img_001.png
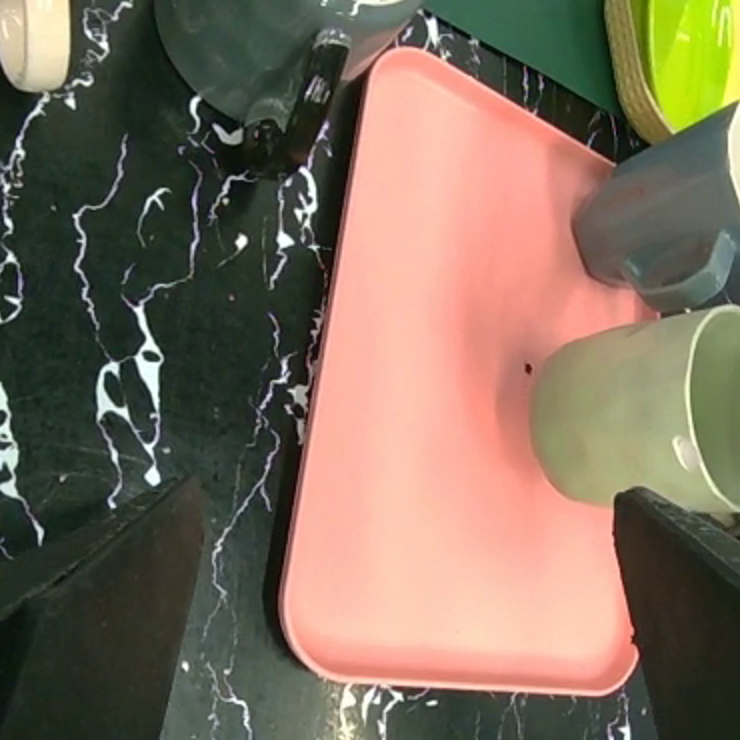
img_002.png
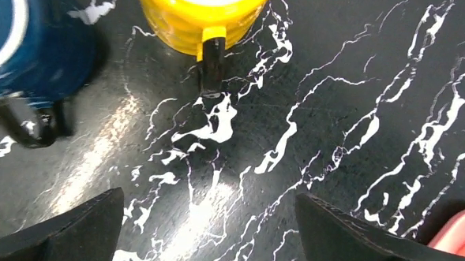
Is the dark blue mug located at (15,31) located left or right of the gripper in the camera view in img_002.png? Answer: left
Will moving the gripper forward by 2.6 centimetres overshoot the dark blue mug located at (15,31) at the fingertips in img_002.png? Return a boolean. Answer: false
